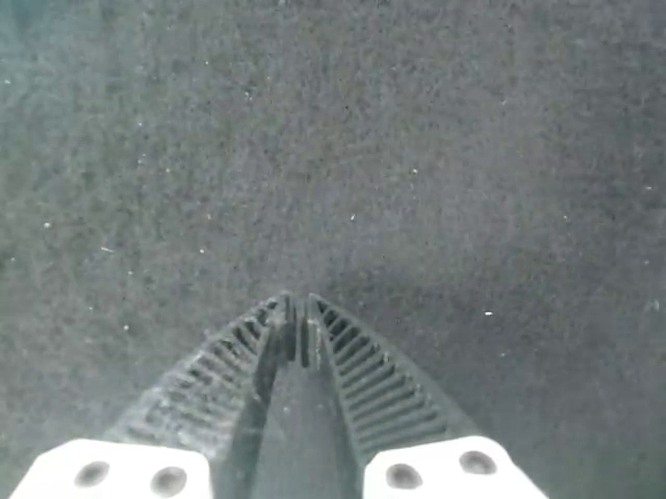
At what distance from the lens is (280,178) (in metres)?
0.139

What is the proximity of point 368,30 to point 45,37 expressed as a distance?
96mm

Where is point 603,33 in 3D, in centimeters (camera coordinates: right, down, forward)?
(8.1, -6.1, 13.8)

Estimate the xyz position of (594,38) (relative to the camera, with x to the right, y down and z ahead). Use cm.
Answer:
(7.8, -6.0, 13.8)

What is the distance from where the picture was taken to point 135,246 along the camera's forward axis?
0.461 ft

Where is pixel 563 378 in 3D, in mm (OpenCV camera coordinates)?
(71, 41, 142)

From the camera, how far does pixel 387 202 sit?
14.0 centimetres

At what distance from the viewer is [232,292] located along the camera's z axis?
14.0 centimetres

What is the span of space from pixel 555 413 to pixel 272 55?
13.6cm

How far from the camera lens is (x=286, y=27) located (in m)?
0.140

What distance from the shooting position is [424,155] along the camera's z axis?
0.457 feet

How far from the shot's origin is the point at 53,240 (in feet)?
0.462

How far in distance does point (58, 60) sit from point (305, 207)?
0.085 metres

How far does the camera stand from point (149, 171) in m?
0.139

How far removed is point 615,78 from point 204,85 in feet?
0.395

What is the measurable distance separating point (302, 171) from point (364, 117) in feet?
0.079

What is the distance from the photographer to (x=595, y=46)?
13.9 centimetres

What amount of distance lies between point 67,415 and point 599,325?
0.162m
